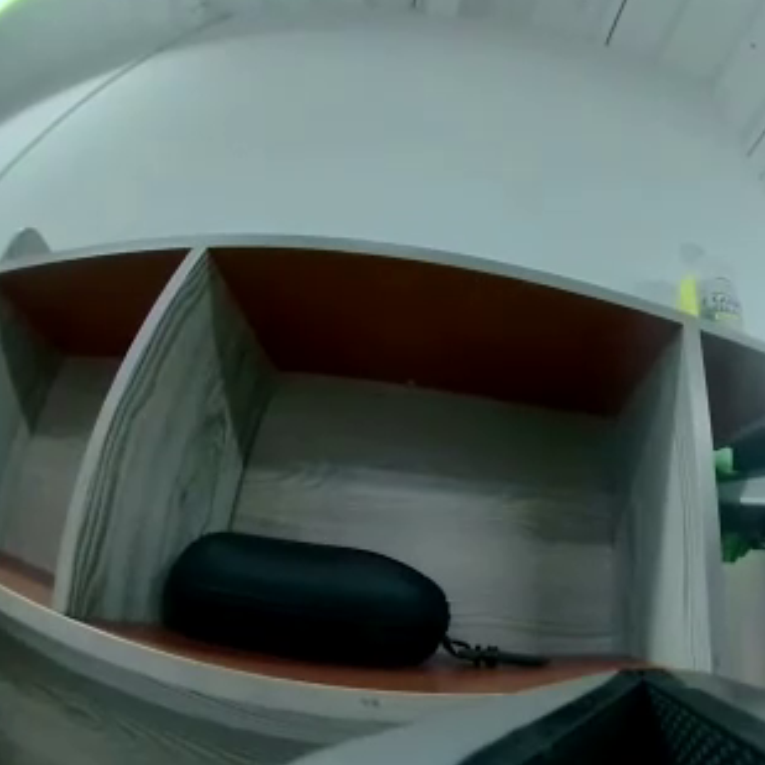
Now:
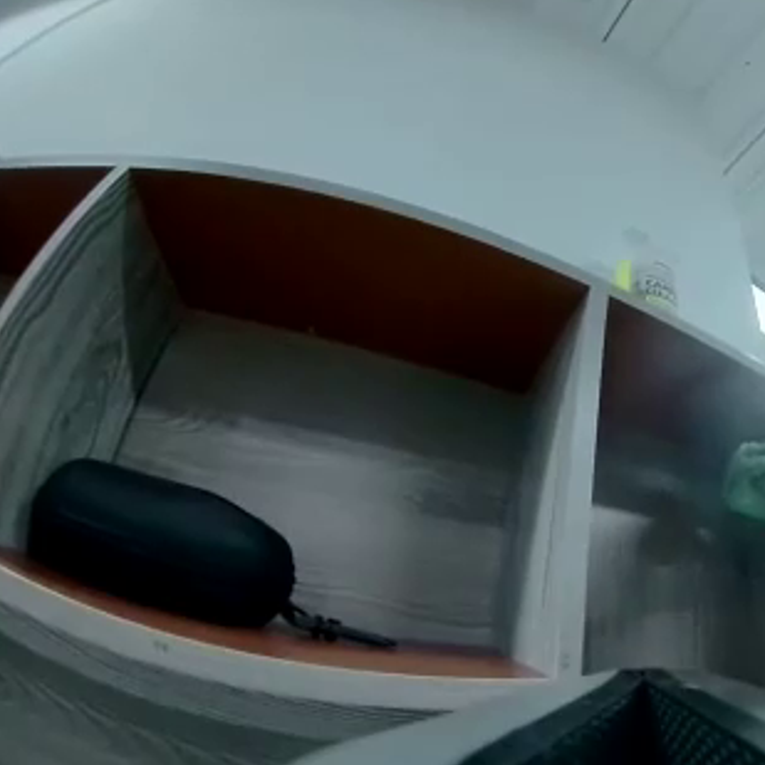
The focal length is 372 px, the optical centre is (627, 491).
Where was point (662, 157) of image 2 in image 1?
[691, 158]
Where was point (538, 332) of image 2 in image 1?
[631, 365]
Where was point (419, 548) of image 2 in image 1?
[542, 572]
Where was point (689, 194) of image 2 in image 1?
[724, 192]
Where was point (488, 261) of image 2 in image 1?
[588, 307]
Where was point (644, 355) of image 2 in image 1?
[729, 374]
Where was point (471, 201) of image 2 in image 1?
[529, 234]
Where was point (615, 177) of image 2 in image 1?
[653, 187]
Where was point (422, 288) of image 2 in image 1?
[522, 335]
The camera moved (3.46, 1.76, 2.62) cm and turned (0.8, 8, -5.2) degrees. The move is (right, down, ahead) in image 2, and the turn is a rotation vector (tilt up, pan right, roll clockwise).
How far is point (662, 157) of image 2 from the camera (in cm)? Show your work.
Match in image 1: (691, 158)
Lens distortion: too large to triangulate
Estimated depth ≈ 60.8 cm
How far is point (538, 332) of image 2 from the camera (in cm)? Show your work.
Match in image 1: (631, 365)
Lens distortion: too large to triangulate
Estimated depth ≈ 23.8 cm
